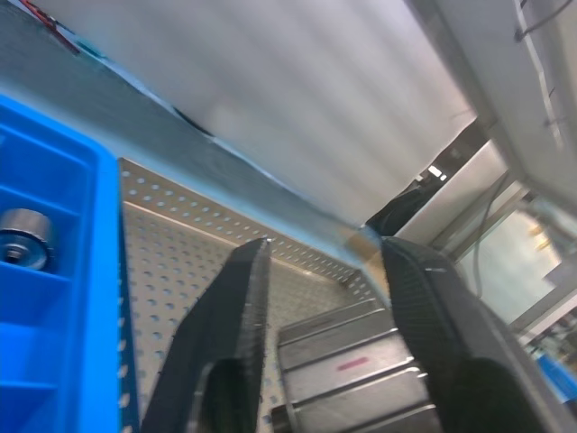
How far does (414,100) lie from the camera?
802mm

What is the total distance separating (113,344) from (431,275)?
123 mm

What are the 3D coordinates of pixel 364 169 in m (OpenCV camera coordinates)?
(0.185, -0.121, 0.889)

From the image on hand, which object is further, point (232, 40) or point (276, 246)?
point (232, 40)

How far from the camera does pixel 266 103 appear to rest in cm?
71.0

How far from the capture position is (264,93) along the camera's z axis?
0.697 metres

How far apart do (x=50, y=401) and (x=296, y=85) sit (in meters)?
0.672

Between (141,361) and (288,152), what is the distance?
636 mm

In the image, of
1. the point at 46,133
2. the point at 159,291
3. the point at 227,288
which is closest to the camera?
the point at 227,288

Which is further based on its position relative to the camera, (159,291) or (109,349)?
(159,291)

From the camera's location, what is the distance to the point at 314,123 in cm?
76.7

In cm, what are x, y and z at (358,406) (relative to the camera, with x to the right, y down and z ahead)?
(1.5, 4.1, 7.6)

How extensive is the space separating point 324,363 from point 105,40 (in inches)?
26.45

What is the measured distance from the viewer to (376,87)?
29.78 inches

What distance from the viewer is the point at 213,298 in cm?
7.3

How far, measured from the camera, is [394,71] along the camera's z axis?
744 millimetres

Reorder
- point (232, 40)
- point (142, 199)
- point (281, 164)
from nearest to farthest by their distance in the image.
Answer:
point (142, 199) → point (232, 40) → point (281, 164)

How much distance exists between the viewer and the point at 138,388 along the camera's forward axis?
0.497ft

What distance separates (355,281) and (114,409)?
48.6cm

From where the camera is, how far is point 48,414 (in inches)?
4.89

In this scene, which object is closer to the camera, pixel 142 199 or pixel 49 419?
pixel 49 419

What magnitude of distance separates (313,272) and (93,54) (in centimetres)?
51.9

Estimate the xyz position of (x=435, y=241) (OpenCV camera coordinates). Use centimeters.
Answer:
(49.5, 8.2, 121.3)
